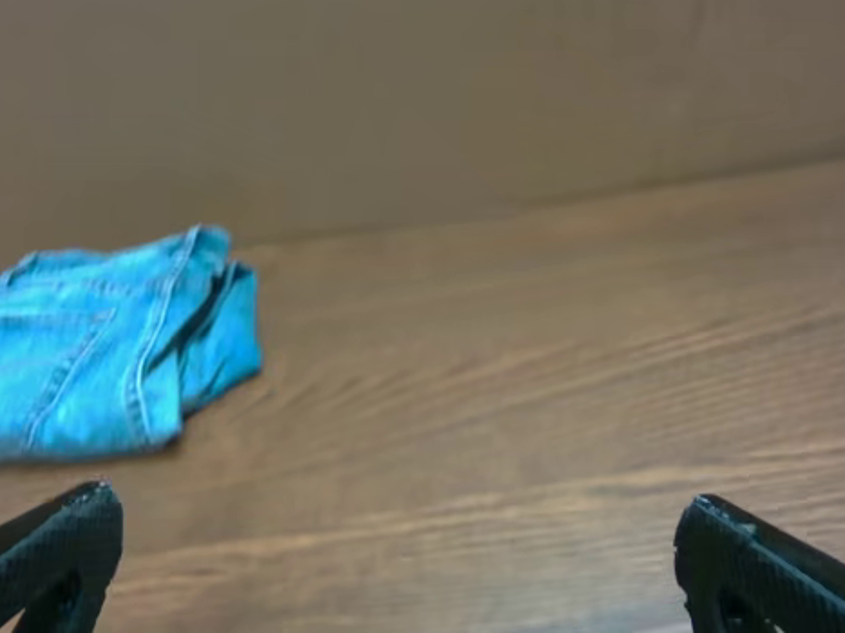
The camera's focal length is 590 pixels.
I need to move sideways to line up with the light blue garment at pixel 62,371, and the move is 22cm left.
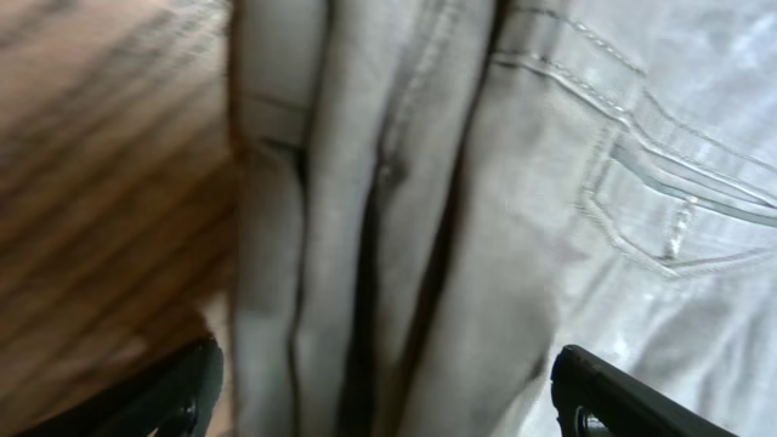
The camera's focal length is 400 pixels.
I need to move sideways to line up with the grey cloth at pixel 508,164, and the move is 4cm right.
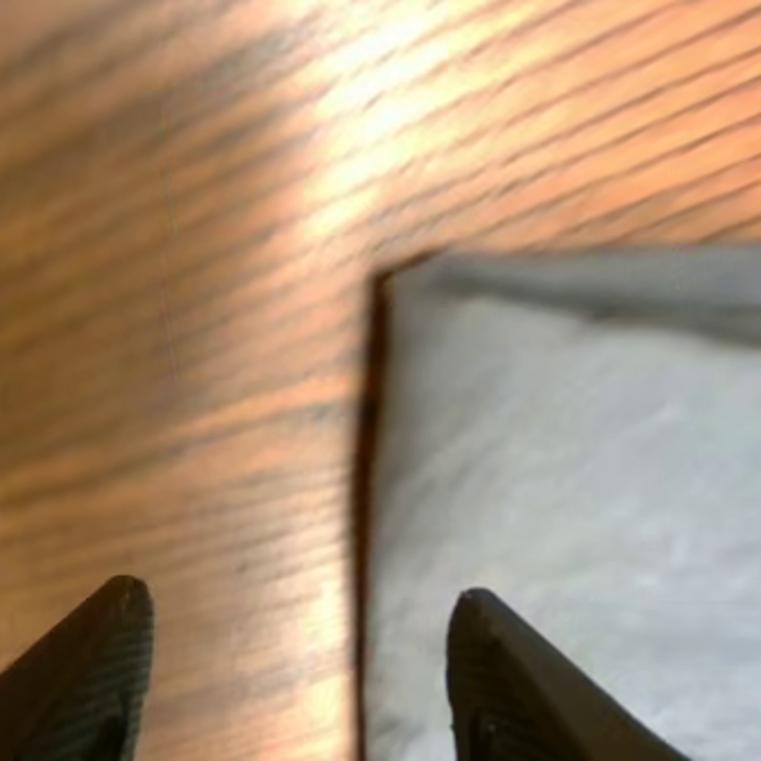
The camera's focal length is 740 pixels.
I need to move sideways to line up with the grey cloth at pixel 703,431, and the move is 10cm right.
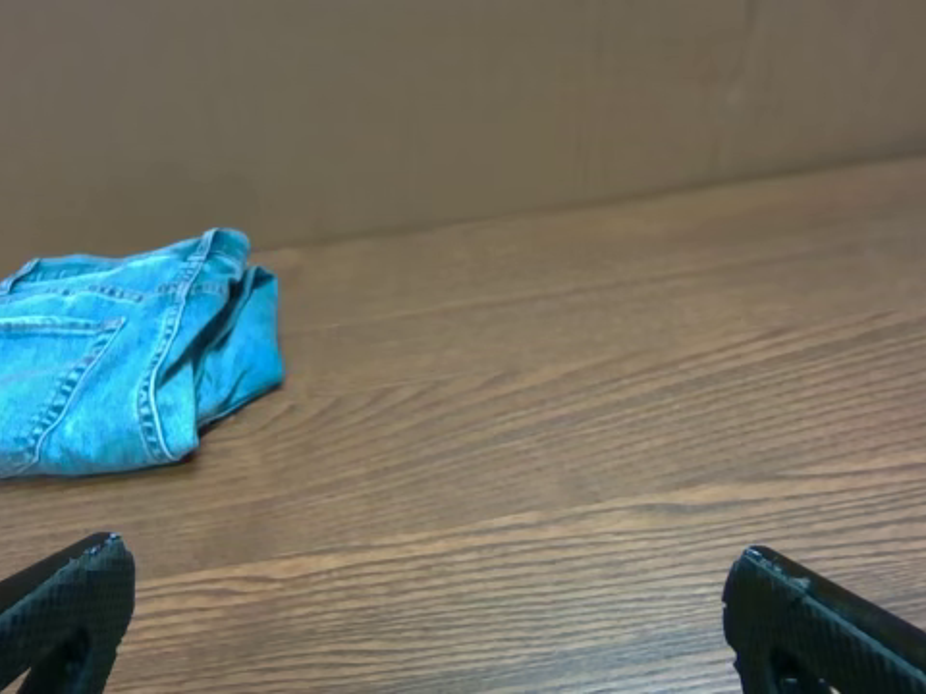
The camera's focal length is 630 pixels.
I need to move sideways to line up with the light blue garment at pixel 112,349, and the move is 20cm left.
